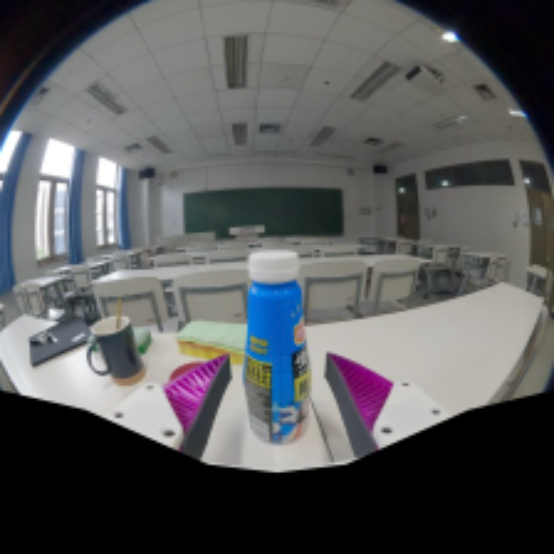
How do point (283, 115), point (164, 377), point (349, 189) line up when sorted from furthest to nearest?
point (349, 189) → point (283, 115) → point (164, 377)

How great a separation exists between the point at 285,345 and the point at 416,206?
6.54m

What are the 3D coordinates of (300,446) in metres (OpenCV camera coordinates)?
(0.027, 0.195, 0.189)

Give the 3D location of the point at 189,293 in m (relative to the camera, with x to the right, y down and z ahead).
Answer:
(-0.472, 0.091, 1.095)

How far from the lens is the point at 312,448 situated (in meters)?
0.18

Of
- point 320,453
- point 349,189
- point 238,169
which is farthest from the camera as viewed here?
point 349,189

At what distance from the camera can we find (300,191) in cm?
621.1

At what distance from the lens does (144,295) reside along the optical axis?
0.98m

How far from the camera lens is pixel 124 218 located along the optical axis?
481.1 centimetres

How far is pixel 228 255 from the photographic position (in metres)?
2.12

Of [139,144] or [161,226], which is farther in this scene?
[161,226]

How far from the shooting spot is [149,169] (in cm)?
498.0

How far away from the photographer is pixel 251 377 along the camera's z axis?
174 millimetres

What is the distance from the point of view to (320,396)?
0.888 feet

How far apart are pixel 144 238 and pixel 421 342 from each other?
22.389 feet

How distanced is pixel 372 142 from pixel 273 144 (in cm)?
241.1

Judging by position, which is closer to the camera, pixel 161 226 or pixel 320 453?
pixel 320 453

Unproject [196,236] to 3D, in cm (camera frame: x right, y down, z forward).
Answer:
(-174.8, -86.6, 442.6)

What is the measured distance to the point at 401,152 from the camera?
4.30 m

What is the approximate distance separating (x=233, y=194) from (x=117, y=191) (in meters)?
3.56

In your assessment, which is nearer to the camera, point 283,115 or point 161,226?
point 283,115

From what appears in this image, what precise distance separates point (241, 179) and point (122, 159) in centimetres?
358.6

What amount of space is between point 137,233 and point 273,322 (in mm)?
6922
